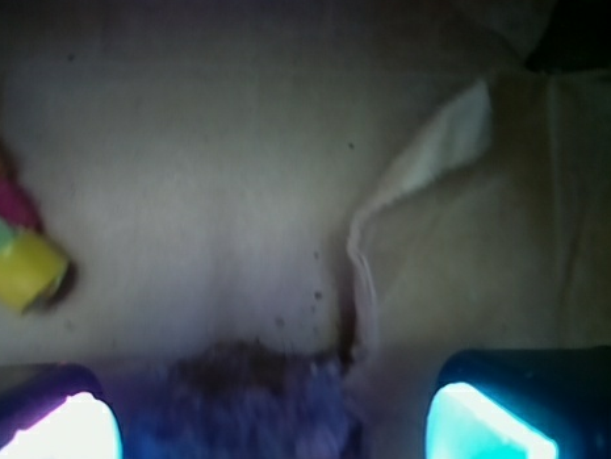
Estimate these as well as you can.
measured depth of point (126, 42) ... 0.080 m.
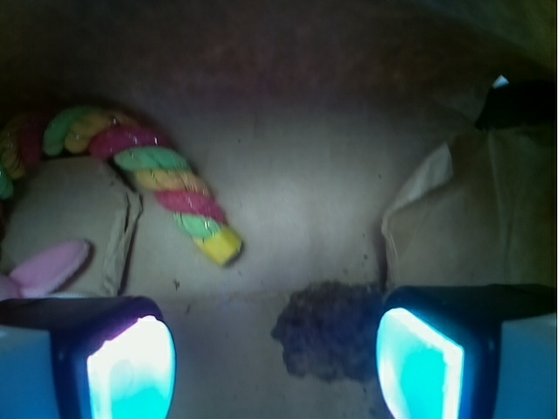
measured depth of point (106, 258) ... 0.108 m.
